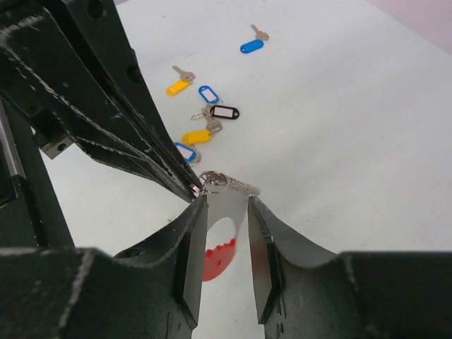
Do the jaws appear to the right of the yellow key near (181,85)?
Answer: yes
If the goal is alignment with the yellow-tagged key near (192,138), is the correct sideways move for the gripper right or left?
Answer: left
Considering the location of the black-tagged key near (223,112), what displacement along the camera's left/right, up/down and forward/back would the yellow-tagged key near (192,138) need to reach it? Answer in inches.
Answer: right 1.9 inches; up 1.7 inches; forward 0.7 inches
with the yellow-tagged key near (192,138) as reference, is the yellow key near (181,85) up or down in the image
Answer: up
